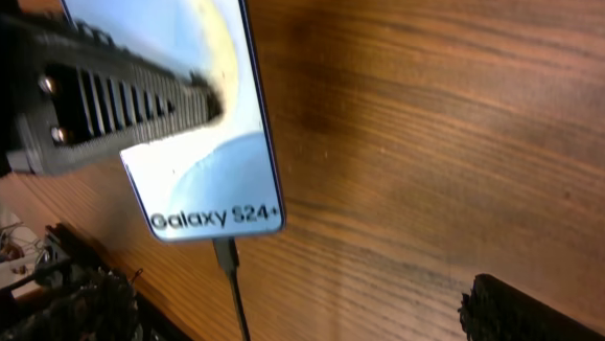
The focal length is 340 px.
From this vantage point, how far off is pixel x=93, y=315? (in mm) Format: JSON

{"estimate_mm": 75}

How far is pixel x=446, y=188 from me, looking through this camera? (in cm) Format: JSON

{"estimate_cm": 20.5}

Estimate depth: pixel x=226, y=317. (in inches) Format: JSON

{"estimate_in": 12.5}

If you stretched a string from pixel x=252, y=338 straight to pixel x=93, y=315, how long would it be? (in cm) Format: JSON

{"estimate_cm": 25.3}

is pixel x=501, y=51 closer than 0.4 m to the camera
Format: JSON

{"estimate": true}

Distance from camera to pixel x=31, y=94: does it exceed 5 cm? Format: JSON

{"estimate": true}

